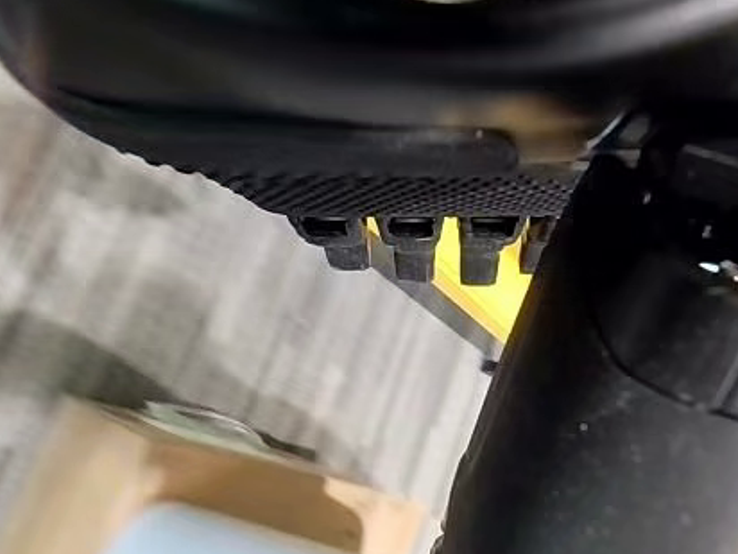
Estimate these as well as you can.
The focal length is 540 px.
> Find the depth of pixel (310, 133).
6.3 cm
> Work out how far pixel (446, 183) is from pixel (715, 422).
5.8 cm
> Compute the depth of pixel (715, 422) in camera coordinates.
5.8 cm
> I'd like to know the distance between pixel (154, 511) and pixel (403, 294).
53.3 cm
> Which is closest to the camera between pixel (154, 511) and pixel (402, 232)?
pixel (402, 232)
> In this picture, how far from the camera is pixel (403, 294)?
90.4 cm
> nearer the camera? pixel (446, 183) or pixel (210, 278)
pixel (446, 183)
